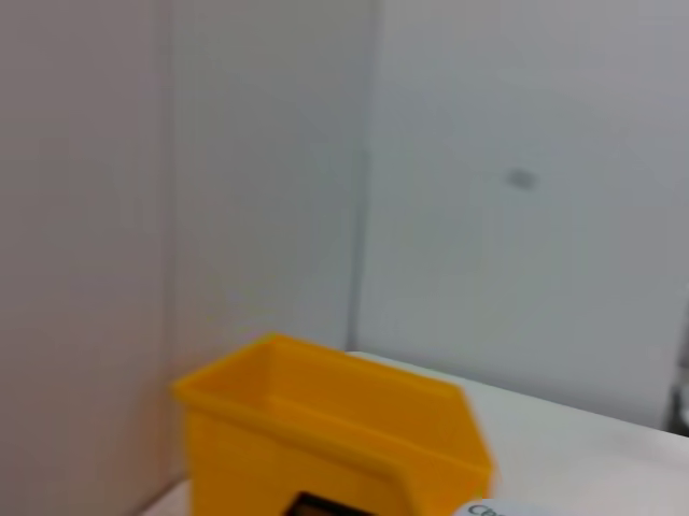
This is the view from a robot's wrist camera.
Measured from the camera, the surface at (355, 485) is 0.44 m away.
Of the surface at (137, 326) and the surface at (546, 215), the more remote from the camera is the surface at (546, 215).
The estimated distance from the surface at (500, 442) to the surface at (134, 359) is 0.40 m.
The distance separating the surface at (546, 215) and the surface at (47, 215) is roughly 0.58 m.
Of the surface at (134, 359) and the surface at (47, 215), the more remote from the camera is the surface at (134, 359).
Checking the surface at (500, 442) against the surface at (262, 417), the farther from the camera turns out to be the surface at (500, 442).
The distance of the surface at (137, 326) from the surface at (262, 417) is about 0.12 m.
